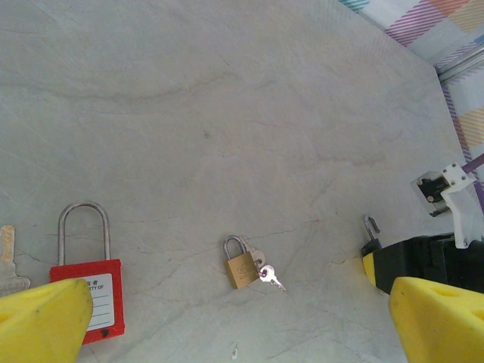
**Which way would a fan aimed from the red padlock at (101, 275) at the small key at (268, 276) push the air, left or right as seen by the camera?**
Right

**If a wiper moved rightward across the whole photo, which would it pass later, the small key at (268, 276) or the red padlock at (101, 275)?**
The small key

**Moving straight from the camera at a steady speed, which of the red padlock at (101, 275) or the small key at (268, 276) would be reached sooner?**
The red padlock

